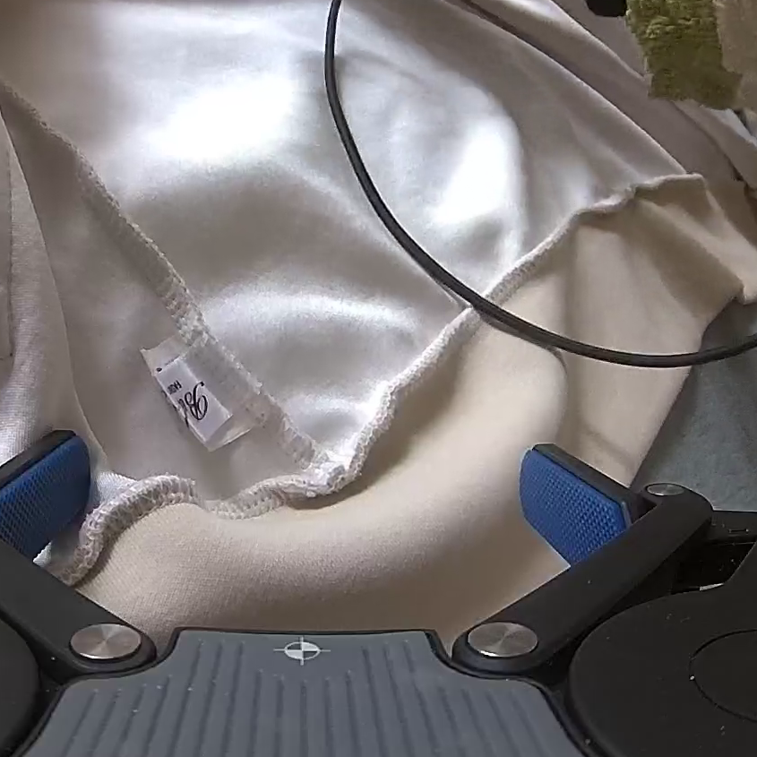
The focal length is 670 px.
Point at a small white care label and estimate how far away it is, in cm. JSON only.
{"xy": [204, 413], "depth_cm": 15.5}
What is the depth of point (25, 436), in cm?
13.3
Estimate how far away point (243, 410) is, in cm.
16.0
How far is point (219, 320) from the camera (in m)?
0.170
